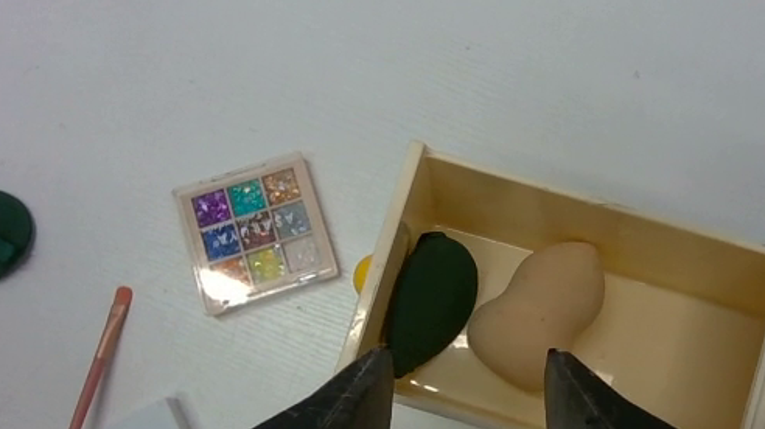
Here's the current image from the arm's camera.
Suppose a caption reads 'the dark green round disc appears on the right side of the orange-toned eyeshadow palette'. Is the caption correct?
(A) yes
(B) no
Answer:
B
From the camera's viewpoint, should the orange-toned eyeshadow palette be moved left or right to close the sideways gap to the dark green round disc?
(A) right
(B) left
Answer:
B
